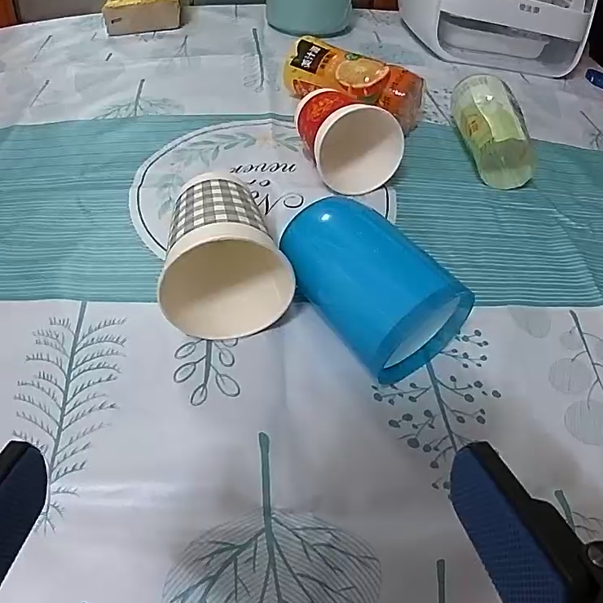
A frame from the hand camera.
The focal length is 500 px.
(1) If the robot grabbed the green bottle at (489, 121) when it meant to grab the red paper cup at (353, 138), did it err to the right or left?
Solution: right
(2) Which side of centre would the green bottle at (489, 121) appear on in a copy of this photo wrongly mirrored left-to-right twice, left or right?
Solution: right
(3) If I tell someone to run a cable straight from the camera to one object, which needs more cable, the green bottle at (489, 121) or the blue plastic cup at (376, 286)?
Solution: the green bottle
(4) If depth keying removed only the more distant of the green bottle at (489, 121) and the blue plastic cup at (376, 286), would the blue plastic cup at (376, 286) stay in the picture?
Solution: yes
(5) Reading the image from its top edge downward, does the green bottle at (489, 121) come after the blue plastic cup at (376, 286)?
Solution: no
